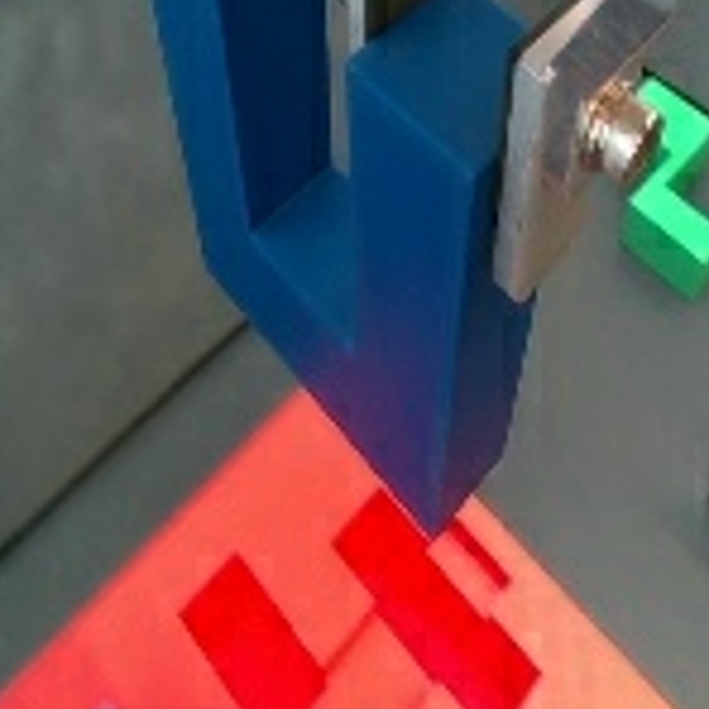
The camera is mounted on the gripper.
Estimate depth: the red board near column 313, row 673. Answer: 14.2 inches
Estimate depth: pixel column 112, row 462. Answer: 18.2 inches
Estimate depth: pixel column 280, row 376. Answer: 19.1 inches
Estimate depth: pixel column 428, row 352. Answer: 6.3 inches
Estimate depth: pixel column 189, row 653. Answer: 13.7 inches
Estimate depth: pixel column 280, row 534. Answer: 14.6 inches
